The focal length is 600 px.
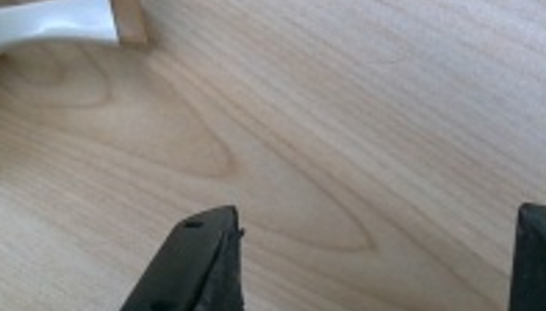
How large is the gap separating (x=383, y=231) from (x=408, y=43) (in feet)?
0.157

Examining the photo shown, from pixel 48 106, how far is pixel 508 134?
11.7cm

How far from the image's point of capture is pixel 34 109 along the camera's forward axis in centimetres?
16.2

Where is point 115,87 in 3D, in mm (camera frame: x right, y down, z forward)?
(-40, -17, 160)

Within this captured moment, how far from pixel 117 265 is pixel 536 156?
10.8 cm

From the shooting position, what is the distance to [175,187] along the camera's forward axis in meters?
0.155

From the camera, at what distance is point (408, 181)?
0.485 feet

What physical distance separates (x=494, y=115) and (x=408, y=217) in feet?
0.110

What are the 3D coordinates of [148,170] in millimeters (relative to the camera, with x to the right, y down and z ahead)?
(-31, 4, 156)

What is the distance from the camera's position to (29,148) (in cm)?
16.1

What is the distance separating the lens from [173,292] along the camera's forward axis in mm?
74

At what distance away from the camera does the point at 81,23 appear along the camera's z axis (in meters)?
0.144

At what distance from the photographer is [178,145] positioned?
0.512ft

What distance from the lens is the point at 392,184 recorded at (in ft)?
0.486

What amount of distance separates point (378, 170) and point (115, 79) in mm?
71

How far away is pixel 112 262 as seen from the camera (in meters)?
0.154

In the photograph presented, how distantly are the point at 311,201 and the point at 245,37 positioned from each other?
45 mm

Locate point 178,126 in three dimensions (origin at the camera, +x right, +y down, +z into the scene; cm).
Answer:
(-2.3, -0.7, 15.7)
